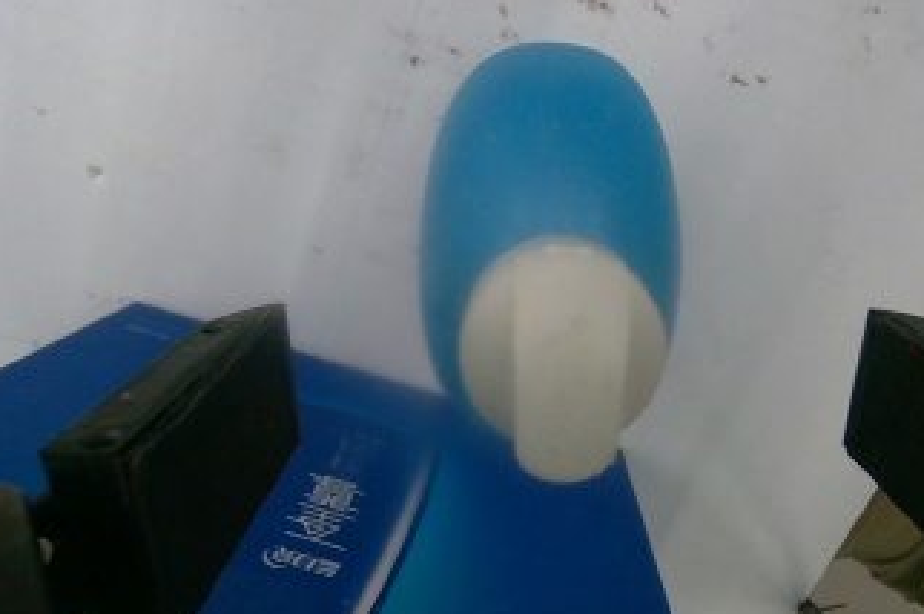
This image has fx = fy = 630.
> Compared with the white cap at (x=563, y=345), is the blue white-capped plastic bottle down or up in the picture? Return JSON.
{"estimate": "up"}
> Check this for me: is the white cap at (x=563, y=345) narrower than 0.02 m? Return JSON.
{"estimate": false}
